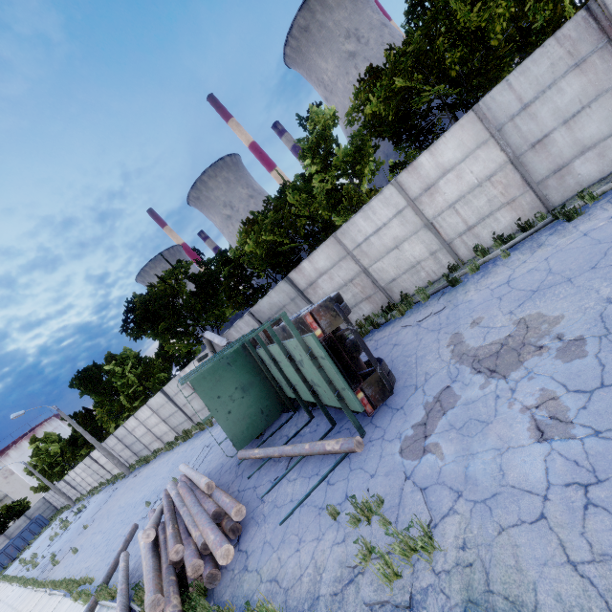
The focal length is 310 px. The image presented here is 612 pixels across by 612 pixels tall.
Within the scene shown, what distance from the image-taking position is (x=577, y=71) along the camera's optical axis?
7.55 metres

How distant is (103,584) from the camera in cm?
1037

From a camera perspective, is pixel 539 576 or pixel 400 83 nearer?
pixel 539 576

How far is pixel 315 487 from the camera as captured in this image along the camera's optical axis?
6.32 meters

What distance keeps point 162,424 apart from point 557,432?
1010 inches

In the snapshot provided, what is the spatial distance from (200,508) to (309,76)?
95020 millimetres

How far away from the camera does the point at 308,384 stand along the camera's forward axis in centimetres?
818

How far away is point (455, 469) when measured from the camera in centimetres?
466

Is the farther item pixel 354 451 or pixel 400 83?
pixel 400 83

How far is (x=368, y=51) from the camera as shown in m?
68.3

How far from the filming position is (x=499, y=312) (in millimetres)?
6938

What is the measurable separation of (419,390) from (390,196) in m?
6.47

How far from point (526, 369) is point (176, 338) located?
63.9ft

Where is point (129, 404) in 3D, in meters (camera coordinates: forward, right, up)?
(25.70, -14.82, -8.31)

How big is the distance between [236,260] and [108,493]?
81.9ft

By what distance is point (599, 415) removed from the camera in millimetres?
3824

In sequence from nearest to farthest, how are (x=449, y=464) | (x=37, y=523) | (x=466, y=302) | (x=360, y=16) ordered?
1. (x=449, y=464)
2. (x=466, y=302)
3. (x=37, y=523)
4. (x=360, y=16)

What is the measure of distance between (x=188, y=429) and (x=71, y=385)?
62.2 feet

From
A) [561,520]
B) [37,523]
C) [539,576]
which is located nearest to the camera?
[539,576]

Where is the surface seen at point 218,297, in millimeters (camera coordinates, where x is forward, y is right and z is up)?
(21641, -6188, 575)

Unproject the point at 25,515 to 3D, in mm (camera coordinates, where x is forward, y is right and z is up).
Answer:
(48938, -44885, -33568)

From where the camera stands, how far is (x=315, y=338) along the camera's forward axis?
6.47 meters
